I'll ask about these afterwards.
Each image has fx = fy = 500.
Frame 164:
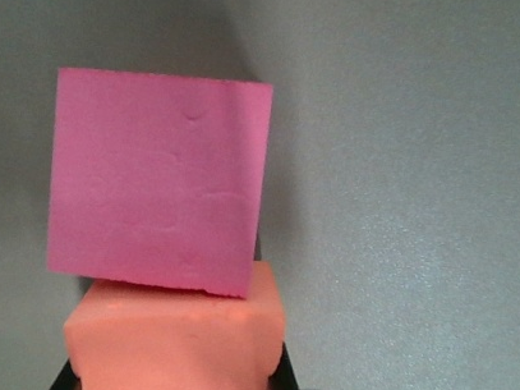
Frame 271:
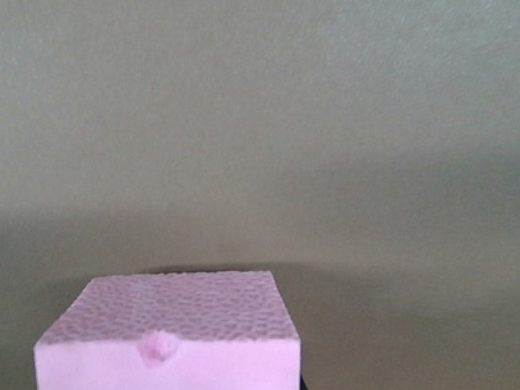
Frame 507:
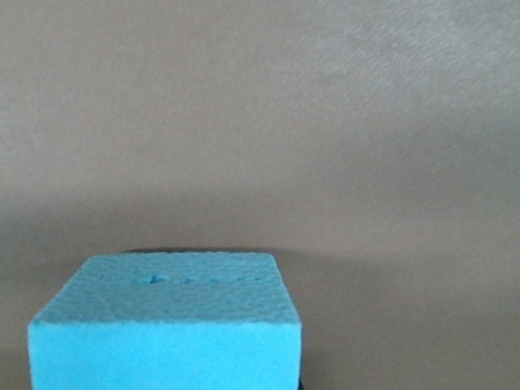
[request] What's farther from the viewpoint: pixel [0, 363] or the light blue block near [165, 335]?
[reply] Pixel [0, 363]
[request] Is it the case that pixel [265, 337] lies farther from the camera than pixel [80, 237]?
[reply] No
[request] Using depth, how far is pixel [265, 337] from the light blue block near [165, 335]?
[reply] 0.021 meters
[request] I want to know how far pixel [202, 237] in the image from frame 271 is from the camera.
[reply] 0.189 meters
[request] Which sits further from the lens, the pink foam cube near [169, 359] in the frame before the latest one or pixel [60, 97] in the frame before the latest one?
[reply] Pixel [60, 97] in the frame before the latest one
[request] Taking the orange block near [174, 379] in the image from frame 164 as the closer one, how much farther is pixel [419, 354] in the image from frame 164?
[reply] 0.065 meters
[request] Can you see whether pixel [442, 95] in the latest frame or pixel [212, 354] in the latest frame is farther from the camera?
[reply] Pixel [442, 95] in the latest frame
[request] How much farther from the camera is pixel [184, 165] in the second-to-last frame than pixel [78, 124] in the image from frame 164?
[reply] 0.053 meters
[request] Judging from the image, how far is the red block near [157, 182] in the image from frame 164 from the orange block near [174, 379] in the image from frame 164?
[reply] 0.055 meters
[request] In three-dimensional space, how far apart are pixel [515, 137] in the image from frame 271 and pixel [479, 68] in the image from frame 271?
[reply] 0.029 meters
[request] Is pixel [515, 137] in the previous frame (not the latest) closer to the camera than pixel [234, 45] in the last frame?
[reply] No
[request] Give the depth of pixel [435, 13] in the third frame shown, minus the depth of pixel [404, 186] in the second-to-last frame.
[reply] -0.027 meters
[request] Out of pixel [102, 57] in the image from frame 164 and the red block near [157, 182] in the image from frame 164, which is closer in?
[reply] The red block near [157, 182] in the image from frame 164
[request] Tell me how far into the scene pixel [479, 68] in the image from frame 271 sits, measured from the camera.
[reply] 0.187 meters
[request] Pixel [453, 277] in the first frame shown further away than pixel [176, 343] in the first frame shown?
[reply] Yes
